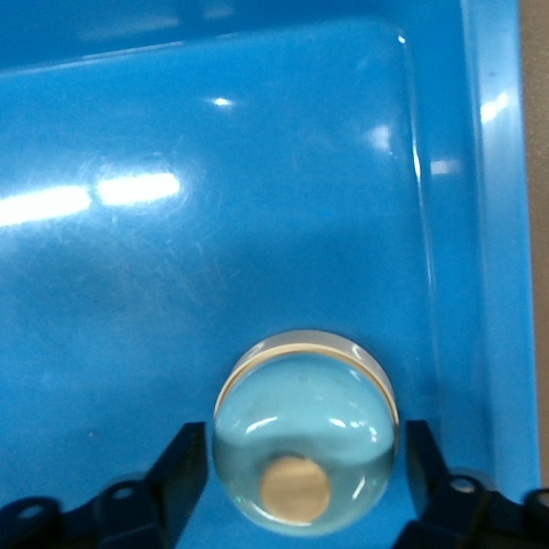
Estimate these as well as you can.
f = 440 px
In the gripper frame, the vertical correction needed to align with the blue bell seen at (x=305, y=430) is 1.9 centimetres up.
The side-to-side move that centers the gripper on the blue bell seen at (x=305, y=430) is 0.2 centimetres right.
